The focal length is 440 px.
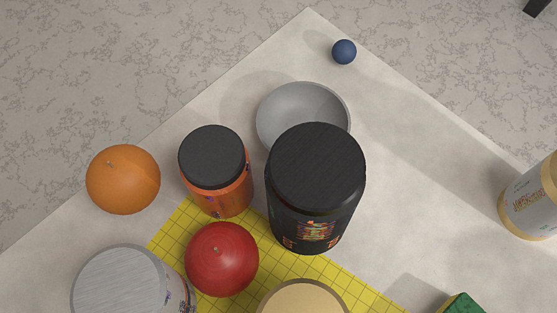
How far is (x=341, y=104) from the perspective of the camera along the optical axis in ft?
1.529

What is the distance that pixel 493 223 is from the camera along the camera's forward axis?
436 millimetres

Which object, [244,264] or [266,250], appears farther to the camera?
[266,250]

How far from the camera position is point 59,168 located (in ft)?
4.498

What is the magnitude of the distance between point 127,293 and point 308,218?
133mm

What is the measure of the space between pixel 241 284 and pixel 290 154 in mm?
129

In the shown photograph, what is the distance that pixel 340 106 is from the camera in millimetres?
468

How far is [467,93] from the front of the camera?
4.814 feet

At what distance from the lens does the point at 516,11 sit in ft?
5.281

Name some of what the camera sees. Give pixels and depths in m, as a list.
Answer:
- ball (344, 51): 0.493 m
- jar (313, 186): 0.306 m

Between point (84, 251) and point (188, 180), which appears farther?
point (84, 251)

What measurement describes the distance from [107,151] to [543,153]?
1382 mm

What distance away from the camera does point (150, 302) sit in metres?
0.292

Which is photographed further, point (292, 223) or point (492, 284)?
point (492, 284)

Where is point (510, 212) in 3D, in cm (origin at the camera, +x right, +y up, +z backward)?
(22.1, -5.3, -41.8)

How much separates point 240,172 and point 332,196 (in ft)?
0.313

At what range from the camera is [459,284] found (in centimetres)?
41.2

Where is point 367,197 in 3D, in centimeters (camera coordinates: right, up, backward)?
(9.1, -4.2, -44.9)
